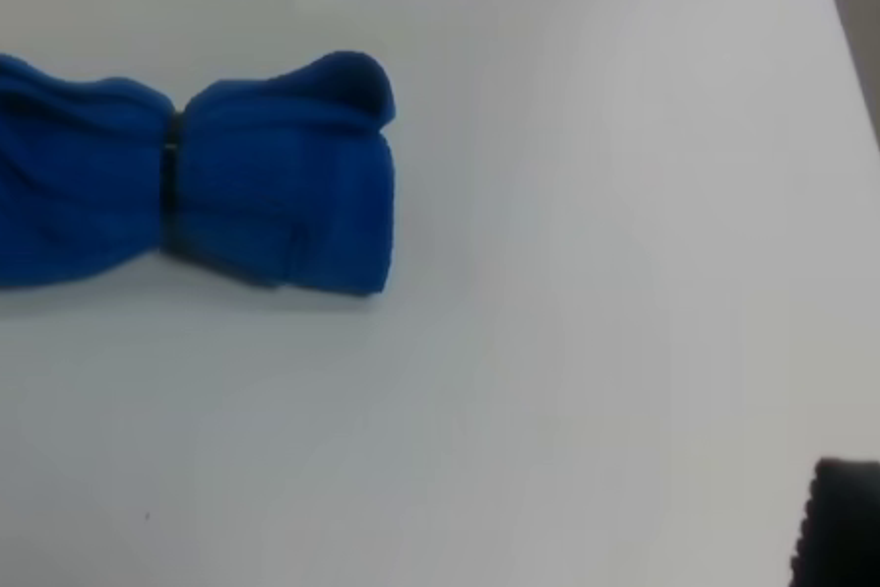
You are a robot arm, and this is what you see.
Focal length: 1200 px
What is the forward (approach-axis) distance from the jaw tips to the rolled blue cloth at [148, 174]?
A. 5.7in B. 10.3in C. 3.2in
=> B. 10.3in
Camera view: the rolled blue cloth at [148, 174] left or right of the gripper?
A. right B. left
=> B. left
